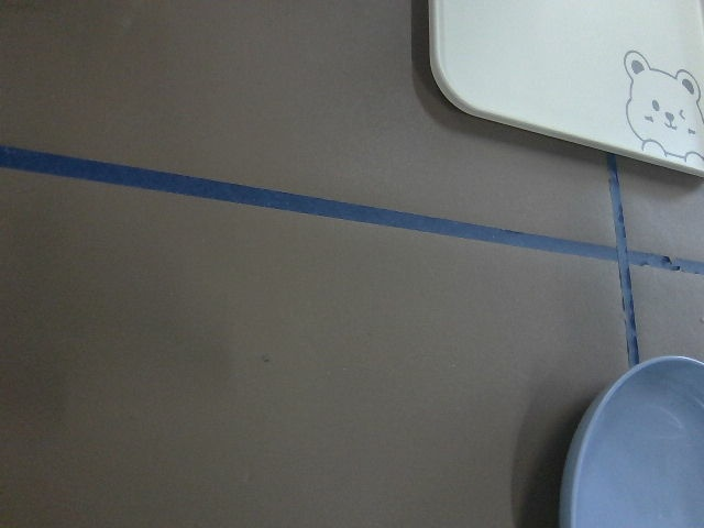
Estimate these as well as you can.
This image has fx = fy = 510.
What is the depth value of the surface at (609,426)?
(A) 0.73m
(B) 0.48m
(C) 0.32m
C
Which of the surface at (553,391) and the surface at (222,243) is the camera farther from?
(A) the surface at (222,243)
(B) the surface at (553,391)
B
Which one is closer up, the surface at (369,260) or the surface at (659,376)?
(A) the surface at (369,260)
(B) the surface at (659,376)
A
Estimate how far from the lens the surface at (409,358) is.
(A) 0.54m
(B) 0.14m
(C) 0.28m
C
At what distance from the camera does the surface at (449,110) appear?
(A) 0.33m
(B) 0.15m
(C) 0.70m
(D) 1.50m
A
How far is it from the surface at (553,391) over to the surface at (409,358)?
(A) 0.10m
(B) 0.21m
A
